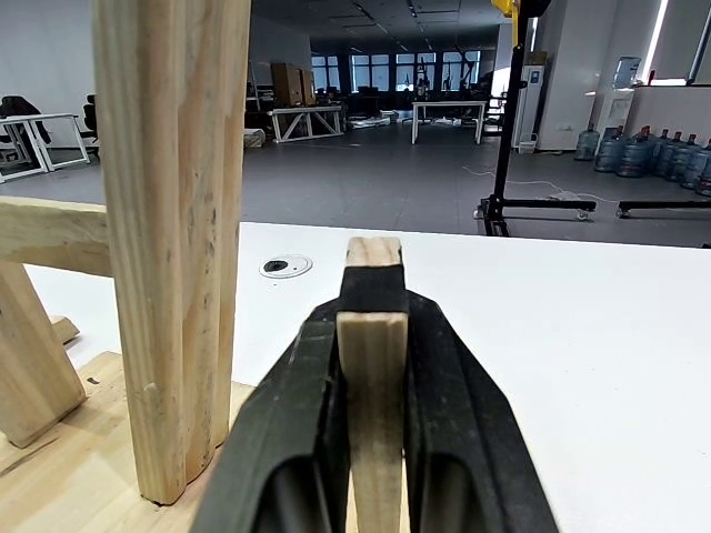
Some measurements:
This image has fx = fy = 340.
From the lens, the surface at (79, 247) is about 121 mm away.
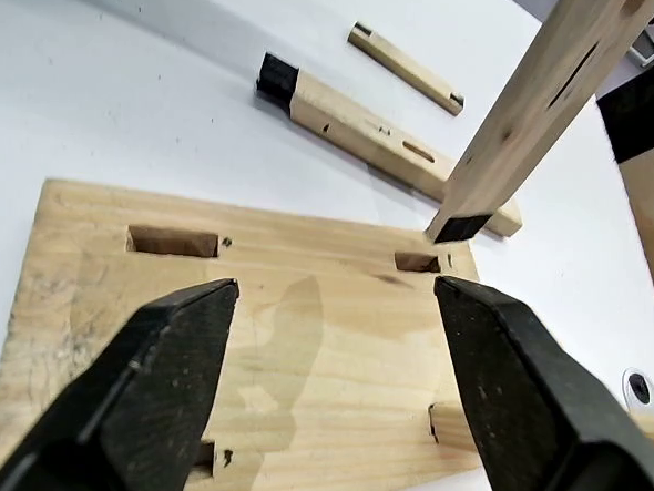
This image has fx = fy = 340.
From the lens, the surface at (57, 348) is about 111 mm away.
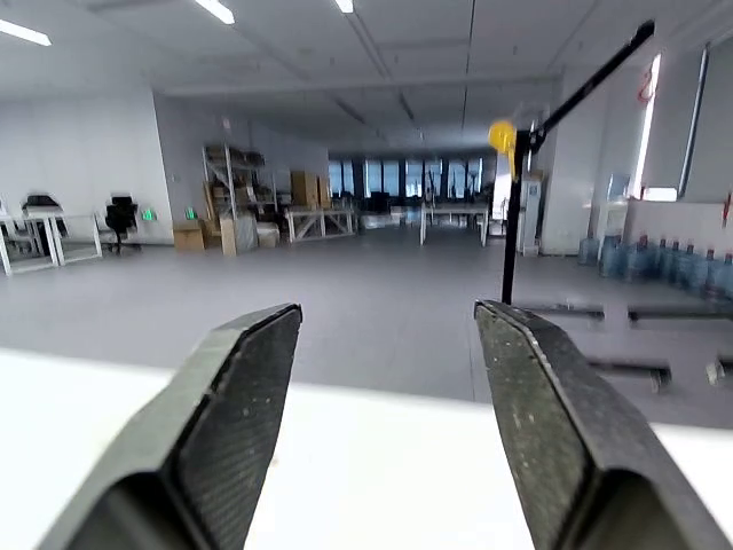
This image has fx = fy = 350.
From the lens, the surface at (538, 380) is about 66 mm away.
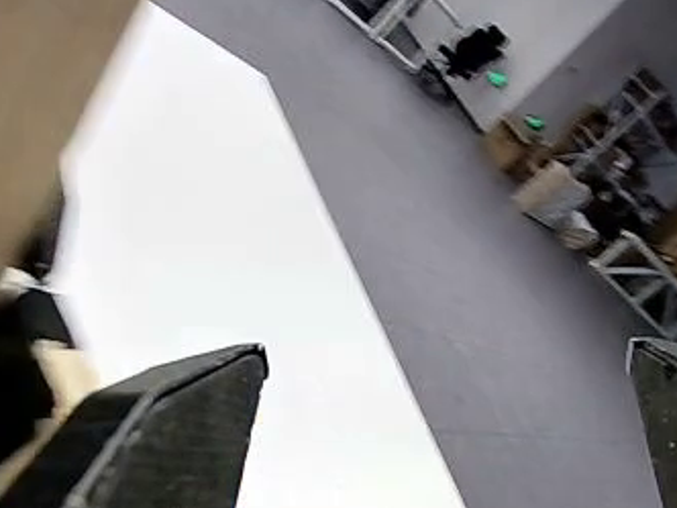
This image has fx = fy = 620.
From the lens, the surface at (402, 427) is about 500 mm away.
